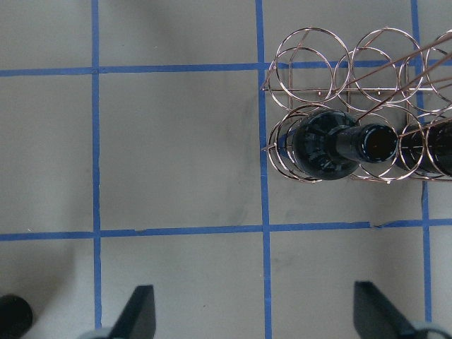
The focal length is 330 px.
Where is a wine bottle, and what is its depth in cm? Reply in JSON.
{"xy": [328, 144], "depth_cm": 28.7}
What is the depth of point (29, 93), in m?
0.47
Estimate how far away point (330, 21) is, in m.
0.48
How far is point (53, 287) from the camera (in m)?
0.47
